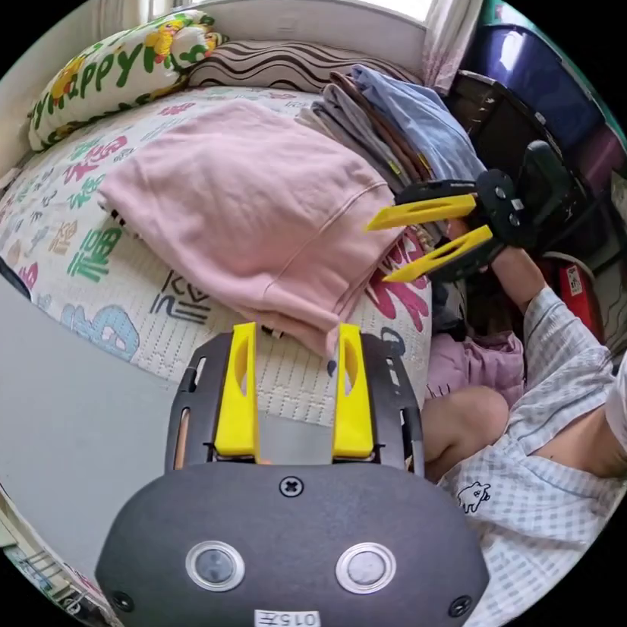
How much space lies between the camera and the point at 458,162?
291 mm

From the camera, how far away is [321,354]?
192 millimetres

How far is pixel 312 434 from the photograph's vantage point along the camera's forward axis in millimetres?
157

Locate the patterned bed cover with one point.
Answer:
(96, 251)

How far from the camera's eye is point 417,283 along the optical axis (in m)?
0.293

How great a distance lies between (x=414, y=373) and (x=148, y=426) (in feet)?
0.960

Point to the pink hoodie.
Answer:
(249, 206)

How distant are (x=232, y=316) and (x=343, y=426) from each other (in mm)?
149

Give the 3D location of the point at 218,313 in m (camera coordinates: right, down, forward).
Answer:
(-0.085, 0.000, 0.181)

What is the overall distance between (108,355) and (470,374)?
27.27 inches

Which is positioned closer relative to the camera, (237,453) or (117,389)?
(237,453)

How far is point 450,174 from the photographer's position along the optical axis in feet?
0.934

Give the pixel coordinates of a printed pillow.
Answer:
(120, 69)

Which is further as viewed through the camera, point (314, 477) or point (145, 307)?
point (145, 307)

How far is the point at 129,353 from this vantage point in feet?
0.479

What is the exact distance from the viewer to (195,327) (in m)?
0.171

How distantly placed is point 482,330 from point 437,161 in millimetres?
746

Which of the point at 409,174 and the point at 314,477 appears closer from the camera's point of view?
the point at 314,477

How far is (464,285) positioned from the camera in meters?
0.705

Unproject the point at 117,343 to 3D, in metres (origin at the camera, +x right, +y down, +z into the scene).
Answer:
(-0.183, 0.027, 0.146)
